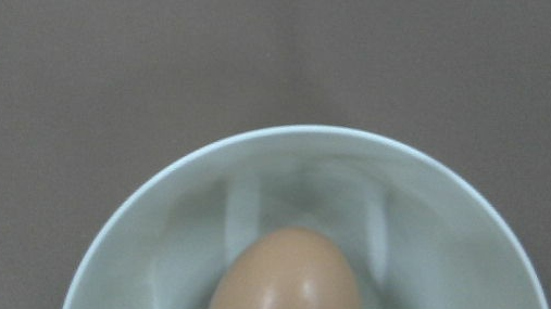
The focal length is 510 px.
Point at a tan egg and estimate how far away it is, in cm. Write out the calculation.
Position in the image: (284, 287)
Endpoints: (217, 287), (357, 287)
Size in the image = 357 - 217 = 140 px
Real size ~ 3.9 cm
Depth = focal length * real size / size in the image = 510 * 3.9 / 140 = 14.2 cm
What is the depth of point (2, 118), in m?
0.169
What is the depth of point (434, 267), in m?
0.156
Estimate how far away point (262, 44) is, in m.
0.170
